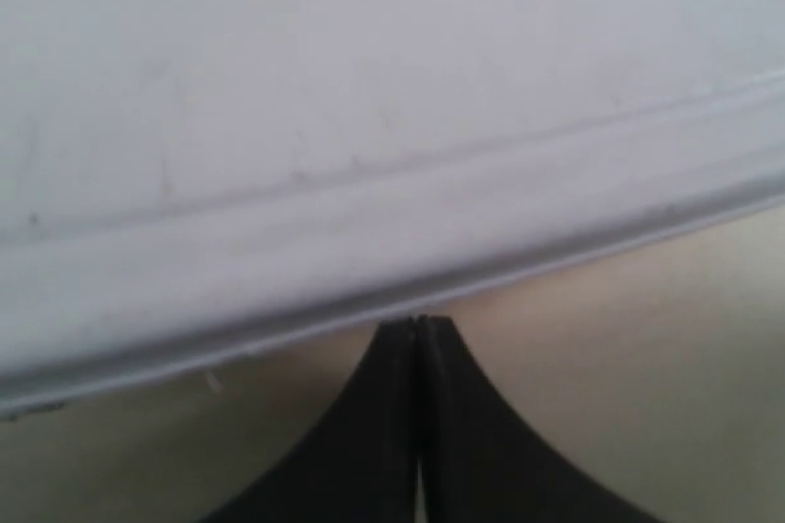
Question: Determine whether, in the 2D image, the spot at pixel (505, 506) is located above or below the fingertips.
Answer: below

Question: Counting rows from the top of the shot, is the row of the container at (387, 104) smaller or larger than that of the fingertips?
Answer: smaller

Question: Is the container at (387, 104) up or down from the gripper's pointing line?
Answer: up

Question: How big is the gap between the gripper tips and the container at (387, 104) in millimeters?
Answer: 70 millimetres

